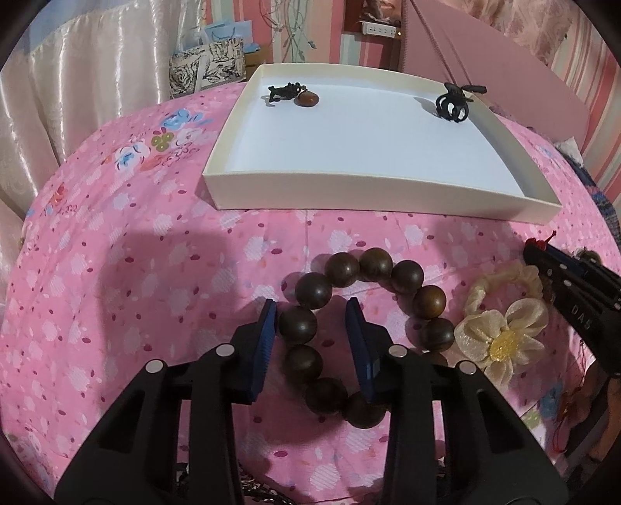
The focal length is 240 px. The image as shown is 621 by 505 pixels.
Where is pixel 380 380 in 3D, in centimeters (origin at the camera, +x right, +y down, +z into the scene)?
(2.2, 4.1, 6.4)

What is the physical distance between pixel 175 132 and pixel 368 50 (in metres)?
1.029

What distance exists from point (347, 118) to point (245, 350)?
0.793 feet

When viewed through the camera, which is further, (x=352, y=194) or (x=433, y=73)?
(x=433, y=73)

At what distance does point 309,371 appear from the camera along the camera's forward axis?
99 millimetres

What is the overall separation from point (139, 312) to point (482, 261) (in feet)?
0.778

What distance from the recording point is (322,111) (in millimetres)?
236

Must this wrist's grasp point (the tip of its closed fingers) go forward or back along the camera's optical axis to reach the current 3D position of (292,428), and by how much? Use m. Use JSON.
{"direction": "back", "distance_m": 0.038}

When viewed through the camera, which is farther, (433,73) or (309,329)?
(433,73)

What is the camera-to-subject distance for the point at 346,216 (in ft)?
0.527

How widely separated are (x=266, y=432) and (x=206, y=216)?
14.0 centimetres

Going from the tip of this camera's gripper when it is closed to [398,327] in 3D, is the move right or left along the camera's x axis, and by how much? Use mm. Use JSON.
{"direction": "right", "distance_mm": 49}

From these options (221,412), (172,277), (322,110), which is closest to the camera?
(221,412)

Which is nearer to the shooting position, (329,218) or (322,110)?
(329,218)

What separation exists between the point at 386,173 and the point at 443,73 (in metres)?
1.032

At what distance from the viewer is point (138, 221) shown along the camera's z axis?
14.9 cm

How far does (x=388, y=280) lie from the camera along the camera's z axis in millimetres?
135

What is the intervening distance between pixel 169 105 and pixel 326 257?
1.071 feet

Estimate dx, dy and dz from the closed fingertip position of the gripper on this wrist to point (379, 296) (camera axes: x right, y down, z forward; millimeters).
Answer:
(40, -7, 1)

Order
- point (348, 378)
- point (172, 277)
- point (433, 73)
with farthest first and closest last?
point (433, 73) → point (172, 277) → point (348, 378)

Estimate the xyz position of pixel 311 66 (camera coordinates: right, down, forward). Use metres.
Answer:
(0.002, -0.246, 0.258)

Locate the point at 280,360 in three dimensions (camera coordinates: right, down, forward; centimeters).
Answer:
(-1.5, 5.7, 11.1)

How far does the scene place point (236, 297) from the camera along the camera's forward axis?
12.9 cm

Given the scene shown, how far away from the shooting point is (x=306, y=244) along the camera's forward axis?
14.9 cm

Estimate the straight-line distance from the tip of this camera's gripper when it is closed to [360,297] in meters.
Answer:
0.029

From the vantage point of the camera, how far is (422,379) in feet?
0.194

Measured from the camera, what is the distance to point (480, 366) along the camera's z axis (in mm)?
95
